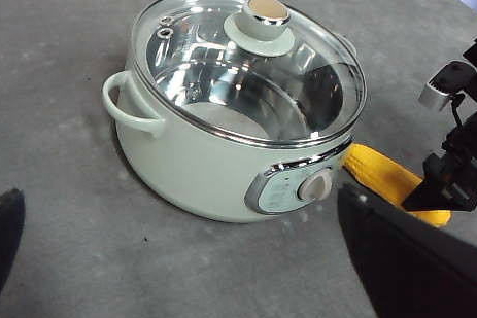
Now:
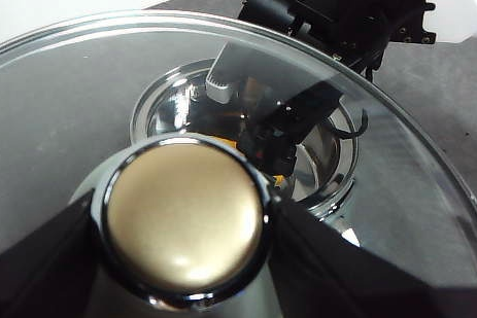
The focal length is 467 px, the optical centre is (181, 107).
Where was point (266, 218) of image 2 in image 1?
on the gripper
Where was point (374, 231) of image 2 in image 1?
hidden
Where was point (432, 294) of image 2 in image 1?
on the gripper
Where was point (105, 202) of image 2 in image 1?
moved
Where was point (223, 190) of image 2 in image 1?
moved
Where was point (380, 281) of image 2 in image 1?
on the gripper
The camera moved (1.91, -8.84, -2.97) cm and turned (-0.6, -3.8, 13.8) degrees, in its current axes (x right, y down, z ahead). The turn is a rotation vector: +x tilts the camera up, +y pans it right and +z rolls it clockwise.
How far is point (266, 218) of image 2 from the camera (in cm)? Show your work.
In image 1: it moves with the camera, so can't triangulate
Depth by eye ≈ 11.2 cm
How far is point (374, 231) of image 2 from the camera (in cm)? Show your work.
In image 1: hidden, so can't triangulate
Depth by eye ≈ 49.0 cm
